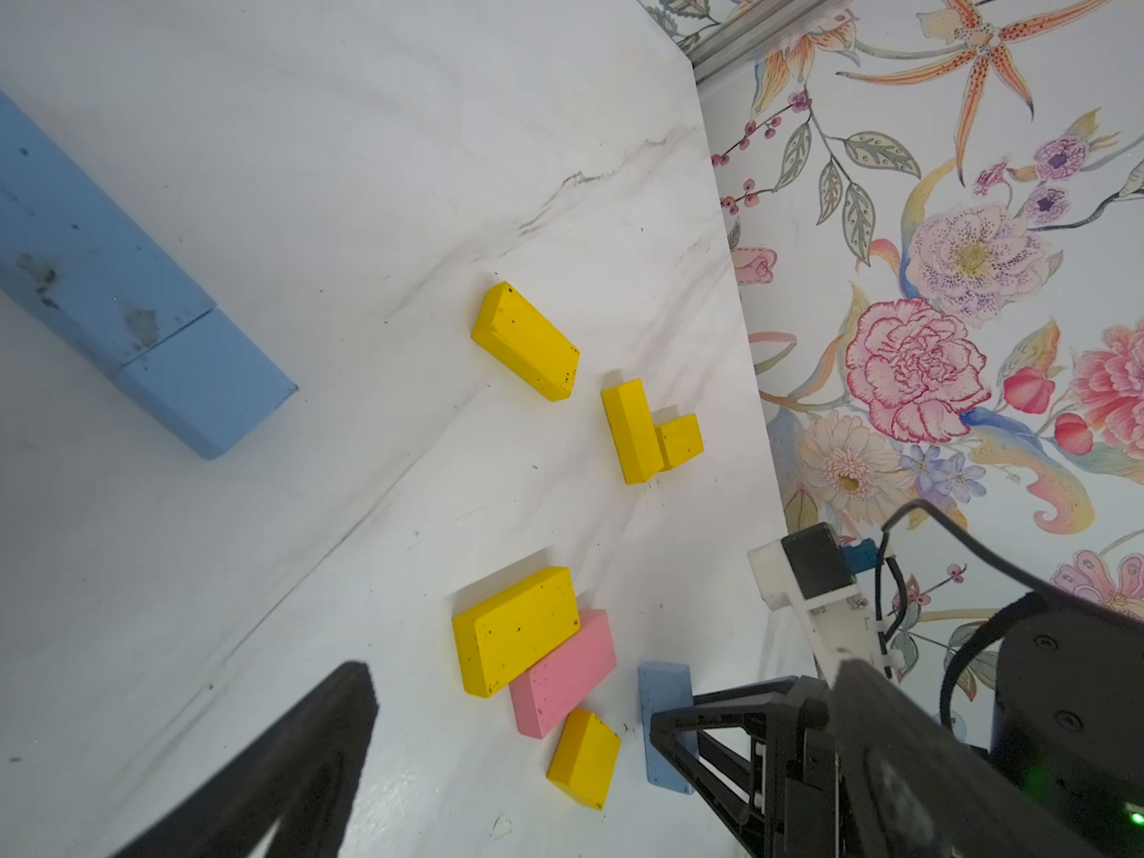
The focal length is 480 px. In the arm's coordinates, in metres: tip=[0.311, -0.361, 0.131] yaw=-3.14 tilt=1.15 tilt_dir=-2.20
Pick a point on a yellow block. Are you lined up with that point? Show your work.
Yellow block: pixel (509, 630)
Going straight down, the gripper lands at: (328, 657)
Gap right in the image ≈ 0.066 m
Gap up in the image ≈ 0.007 m
Image right, in the arm's axes = (cos(yaw), sin(yaw)) = (cos(-3.14), sin(-3.14)) = (-1.000, -0.002)
Image up, in the arm's axes = (-sin(yaw), cos(yaw)) = (0.002, -1.000)
Move = gap right · image right + gap up · image up = 0.066 · (-1.000, -0.002) + 0.007 · (0.002, -1.000) = (-0.066, -0.007) m
Goal = tip + move = (0.311, -0.361) + (-0.066, -0.007) = (0.245, -0.368) m
Length of the move = √((-0.066)² + (-0.007)²) = 0.066 m
Lined up (within 0.02 m)? 0.066 ≥ 0.02, so no
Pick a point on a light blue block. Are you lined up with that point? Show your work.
Light blue block: pixel (209, 385)
Going straight down, the gripper lands at: (328, 657)
Gap right in the image ≈ -0.054 m
Gap up in the image ≈ 0.070 m
Image right, in the arm's axes = (cos(yaw), sin(yaw)) = (cos(-3.14), sin(-3.14)) = (-1.000, -0.002)
Image up, in the arm's axes = (-sin(yaw), cos(yaw)) = (0.002, -1.000)
Move = gap right · image right + gap up · image up = -0.054 · (-1.000, -0.002) + 0.070 · (0.002, -1.000) = (0.054, -0.070) m
Goal = tip + move = (0.311, -0.361) + (0.054, -0.070) = (0.365, -0.431) m
Length of the move = √(0.054² + (-0.070)²) = 0.088 m
Lined up (within 0.02 m)? 0.088 ≥ 0.02, so no
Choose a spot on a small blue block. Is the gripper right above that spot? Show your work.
Small blue block: pixel (666, 683)
Going straight down, the gripper lands at: (328, 657)
Gap right in the image ≈ 0.188 m
Gap up in the image ≈ -0.024 m
Image right, in the arm's axes = (cos(yaw), sin(yaw)) = (cos(-3.14), sin(-3.14)) = (-1.000, -0.002)
Image up, in the arm's axes = (-sin(yaw), cos(yaw)) = (0.002, -1.000)
Move = gap right · image right + gap up · image up = 0.188 · (-1.000, -0.002) + (-0.024) · (0.002, -1.000) = (-0.188, 0.024) m
Goal = tip + move = (0.311, -0.361) + (-0.188, 0.024) = (0.123, -0.337) m
Length of the move = √((-0.188)² + 0.024²) = 0.190 m
Lined up (within 0.02 m)? 0.190 ≥ 0.02, so no
